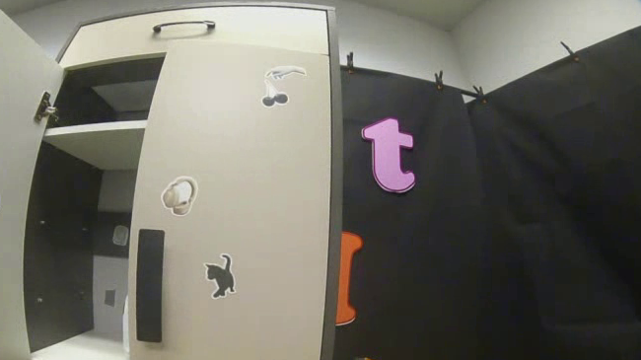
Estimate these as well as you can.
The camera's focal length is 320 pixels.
Camera-to-spot at 229,62 range?
Looks like 503 millimeters.
Let me know how far beyond the spot at 27,138 the spot at 454,233 sits along the viewing direction.
Depth difference is 636 millimeters.
Could you estimate how far the spot at 516,188 is from the camera?
Depth: 955 millimeters.
Of the two, the spot at 37,275 and the spot at 473,178, which is closest to the camera?
That would be the spot at 37,275.
How far away from the viewer does the spot at 289,46 sit?
It's roughly 539 millimeters from the lens.
